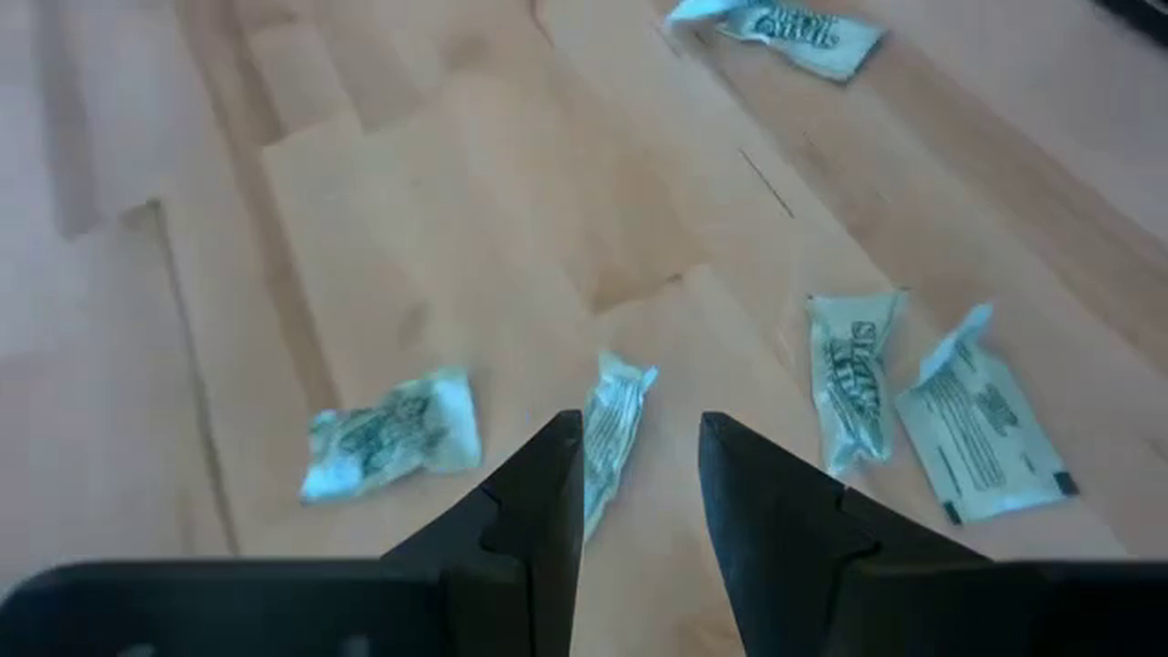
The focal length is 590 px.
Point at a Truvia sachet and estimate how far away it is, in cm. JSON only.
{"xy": [995, 468], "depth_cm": 16.0}
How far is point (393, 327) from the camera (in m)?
0.20
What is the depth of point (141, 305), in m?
0.22
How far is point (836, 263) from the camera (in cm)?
19.3
